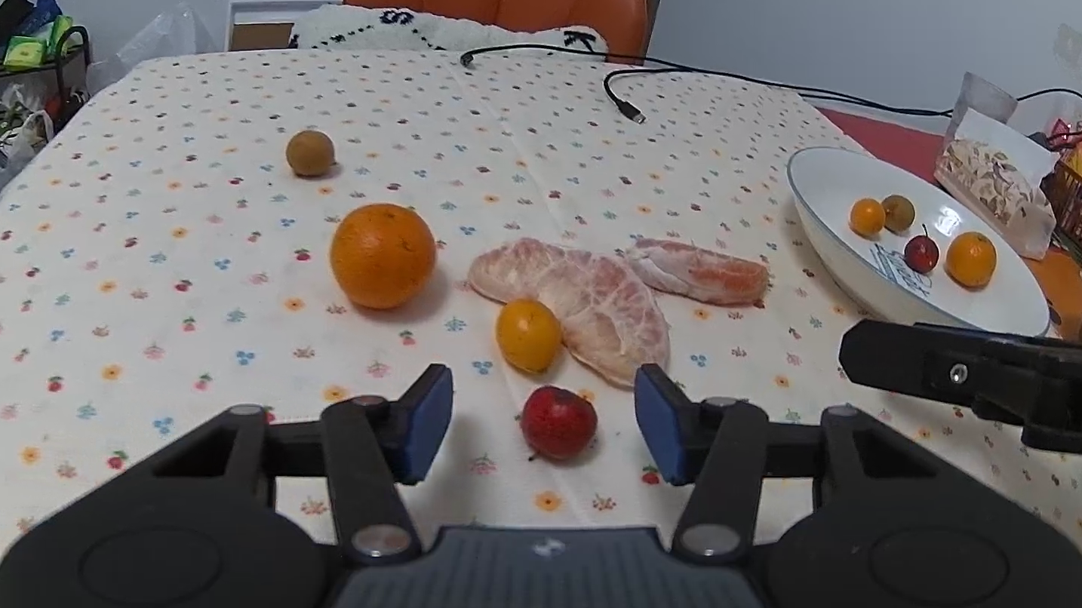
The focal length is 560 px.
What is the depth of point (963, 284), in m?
0.314
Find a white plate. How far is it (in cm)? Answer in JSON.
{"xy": [827, 179], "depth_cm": 35.6}
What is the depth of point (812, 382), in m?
0.225
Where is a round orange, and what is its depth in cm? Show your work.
Location: (383, 251)
Opposite edges: (353, 210), (411, 297)
Span in the image = √((411 − 353)² + (297 − 210)²) = 105 px
True span ≈ 4.0 cm
Depth = focal length × true span / span in the image = 560 × 4.0 / 105 = 21.3 cm
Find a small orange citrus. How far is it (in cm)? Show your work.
Location: (525, 330)
Opposite edges: (522, 370), (534, 300)
Span in the image = √((534 − 522)² + (370 − 300)²) = 71 px
True span ≈ 2.6 cm
Depth = focal length × true span / span in the image = 560 × 2.6 / 71 = 20.5 cm
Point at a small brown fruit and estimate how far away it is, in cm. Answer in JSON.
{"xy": [311, 152], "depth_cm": 27.8}
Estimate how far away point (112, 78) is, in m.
1.135
